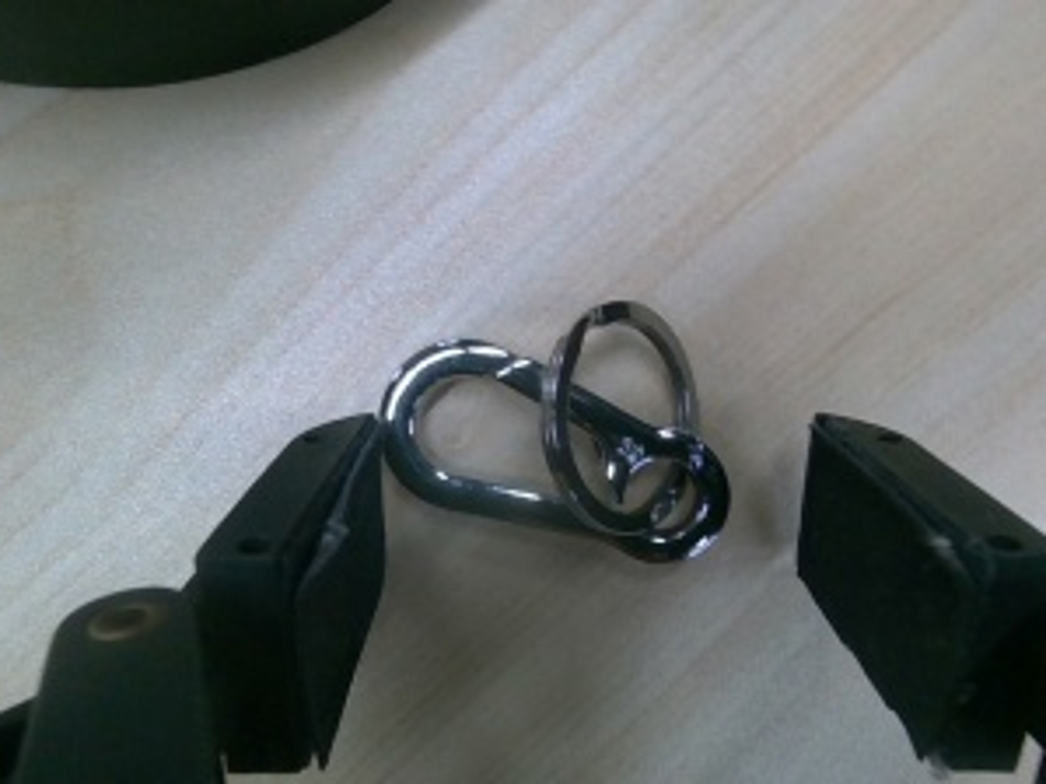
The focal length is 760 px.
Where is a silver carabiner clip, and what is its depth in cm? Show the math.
Pixel: (662, 533)
Opposite edges: (411, 485), (697, 420)
Apparent size = √((697 − 411)² + (485 − 420)²) = 293 px
Physical size ≈ 4.2 cm
Depth = focal length × physical size / apparent size = 760 × 4.2 / 293 = 10.9 cm
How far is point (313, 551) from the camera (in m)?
0.070
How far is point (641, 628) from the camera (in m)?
0.111
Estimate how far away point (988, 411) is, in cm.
11.6
